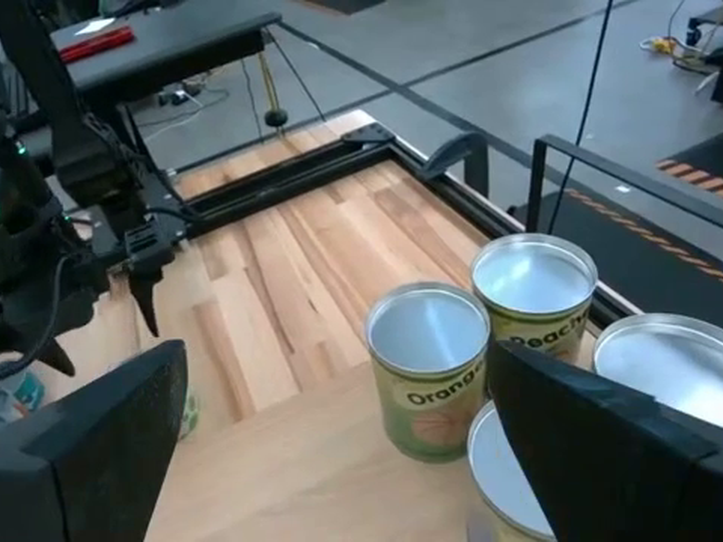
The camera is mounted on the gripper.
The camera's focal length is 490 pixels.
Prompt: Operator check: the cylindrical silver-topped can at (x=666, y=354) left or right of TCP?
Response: right

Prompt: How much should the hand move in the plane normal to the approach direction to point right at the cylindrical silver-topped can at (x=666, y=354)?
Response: right: 16.6 cm / down: 6.2 cm

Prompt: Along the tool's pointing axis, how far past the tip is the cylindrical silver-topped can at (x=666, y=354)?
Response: 10.8 cm

